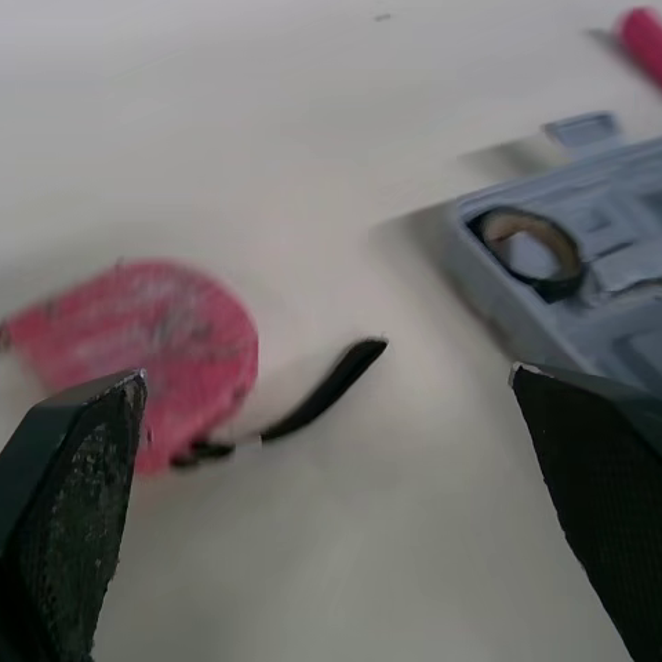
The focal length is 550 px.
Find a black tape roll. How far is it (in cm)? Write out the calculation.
Pixel: (498, 224)
Opposite edges: (493, 208), (575, 290)
Span in pixels = √((575 - 493)² + (290 - 208)²) = 116 px
Actual span ≈ 4.2 cm
Distance from the camera = focal length · actual span / span in pixels = 550 · 4.2 / 116 = 19.9 cm
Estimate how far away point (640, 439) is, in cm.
6.8
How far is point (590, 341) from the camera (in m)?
0.184
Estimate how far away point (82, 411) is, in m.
0.073
